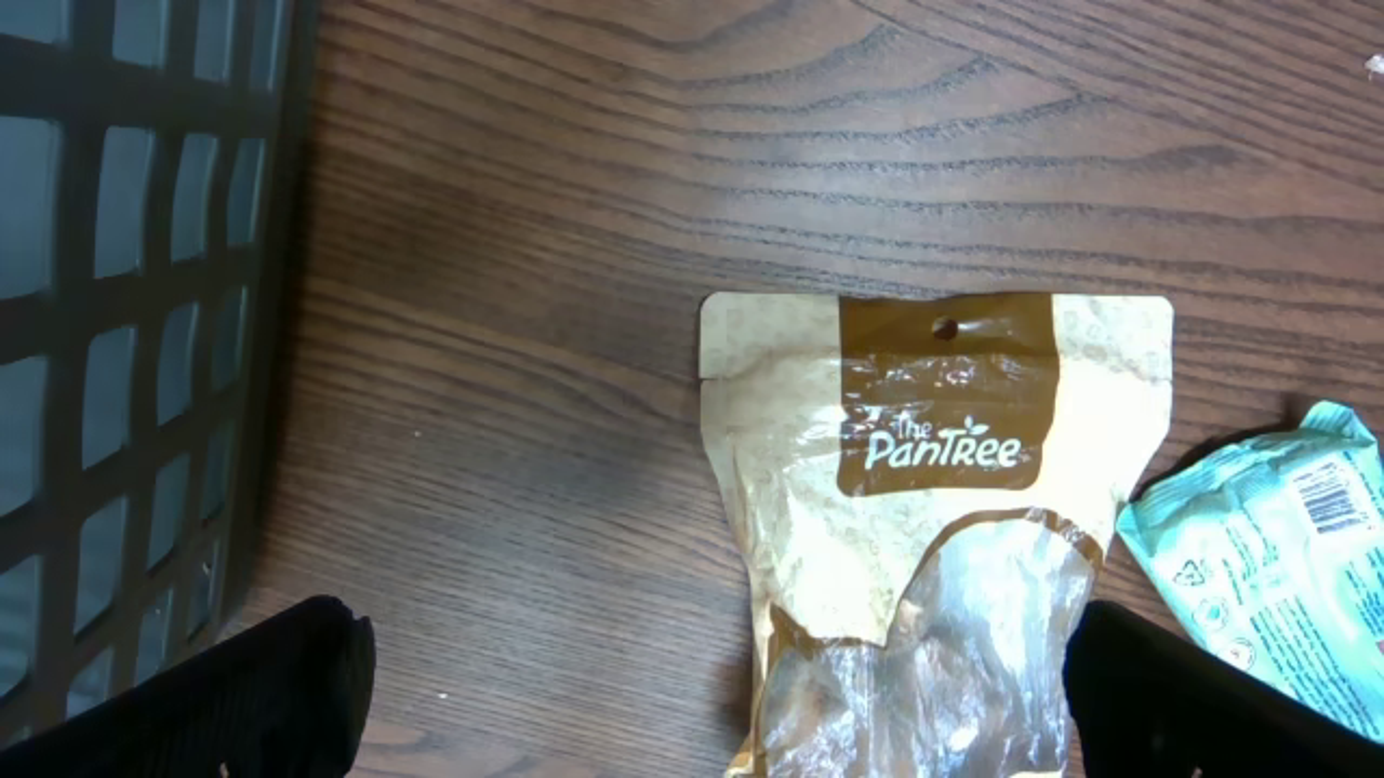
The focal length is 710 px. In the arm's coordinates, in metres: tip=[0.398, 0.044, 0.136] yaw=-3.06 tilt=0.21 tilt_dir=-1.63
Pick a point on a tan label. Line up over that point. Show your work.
Tan label: at (948, 359)
Spot straight below the gripper: (679, 386)
Offset right in the image ≈ 0.081 m
Offset up in the image ≈ 0.013 m
Image right, in the arm's axes = (cos(yaw), sin(yaw)) = (cos(-3.06), sin(-3.06)) = (-0.997, -0.082)
Image up, in the arm's axes = (-sin(yaw), cos(yaw)) = (0.082, -0.997)
Move = offset right * image right + offset up * image up = 0.081 * (-0.997, -0.082) + 0.013 * (0.082, -0.997) = (-0.080, -0.020) m
New position = tip + move = (0.398, 0.044) + (-0.080, -0.020) = (0.318, 0.024) m
Length of the move = sqrt((-0.080)^2 + (-0.020)^2) = 0.082 m
Lined up to begin with (within 0.02 m)? 0.082 >= 0.02, so no
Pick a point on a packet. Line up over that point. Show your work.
Packet: at (935, 431)
Spot straight below the gripper: (679, 386)
Offset right in the image ≈ 0.079 m
Offset up in the image ≈ -0.008 m
Image right, in the arm's axes = (cos(yaw), sin(yaw)) = (cos(-3.06), sin(-3.06)) = (-0.997, -0.082)
Image up, in the arm's axes = (-sin(yaw), cos(yaw)) = (0.082, -0.997)
Move = offset right * image right + offset up * image up = 0.079 * (-0.997, -0.082) + (-0.008) * (0.082, -0.997) = (-0.079, 0.001) m
New position = tip + move = (0.398, 0.044) + (-0.079, 0.001) = (0.319, 0.045) m
Length of the move = sqrt((-0.079)^2 + 0.001^2) = 0.079 m
Lined up to begin with (within 0.02 m)? 0.079 >= 0.02, so no
